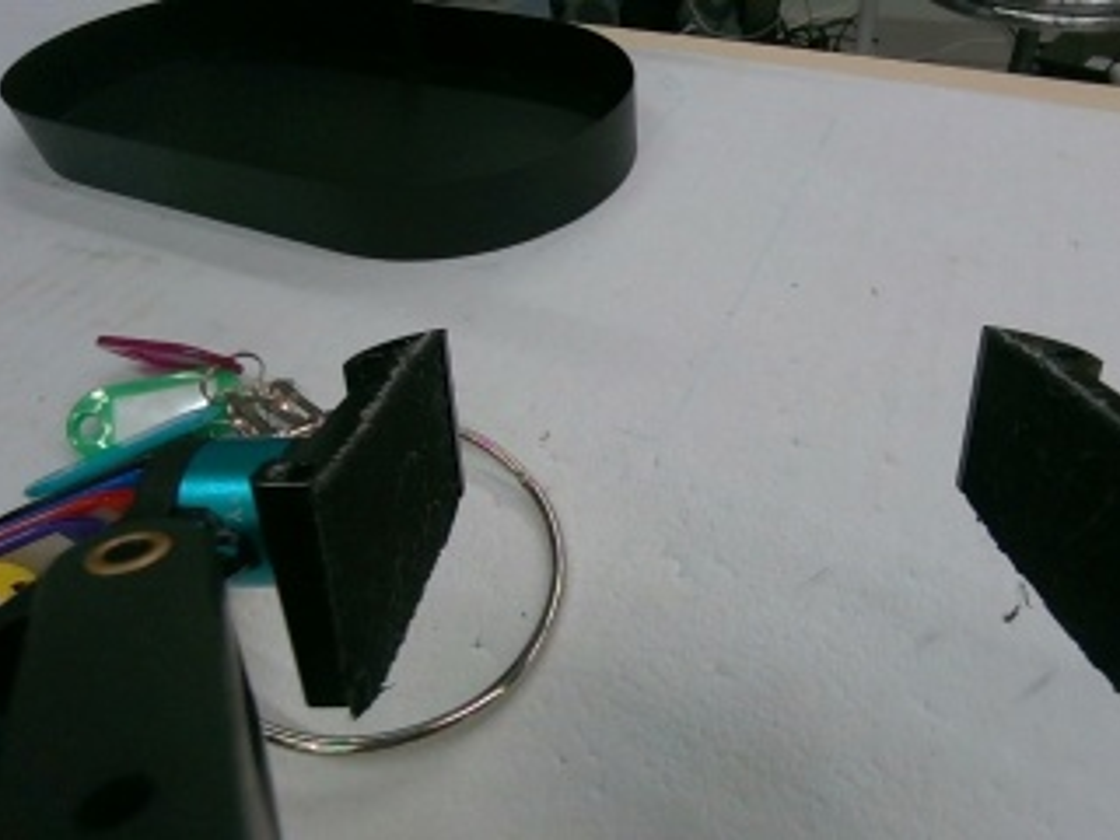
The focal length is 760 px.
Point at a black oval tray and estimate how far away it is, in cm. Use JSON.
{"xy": [400, 131], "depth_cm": 34.2}
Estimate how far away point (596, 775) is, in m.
0.147
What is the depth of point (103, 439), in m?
0.209
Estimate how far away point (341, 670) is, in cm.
7.6
